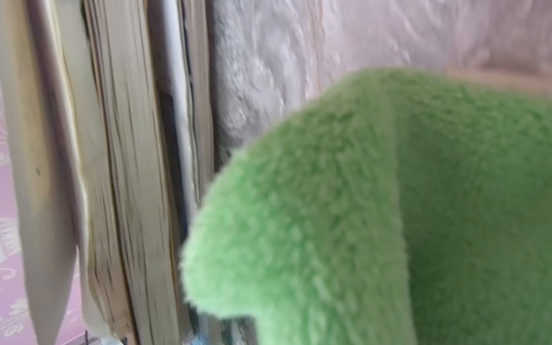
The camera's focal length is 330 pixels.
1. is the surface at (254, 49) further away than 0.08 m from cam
yes
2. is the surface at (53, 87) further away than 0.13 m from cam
yes
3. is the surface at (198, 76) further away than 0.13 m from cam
yes
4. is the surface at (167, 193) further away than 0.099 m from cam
yes
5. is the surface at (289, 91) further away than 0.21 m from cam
no
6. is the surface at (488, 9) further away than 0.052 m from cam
yes
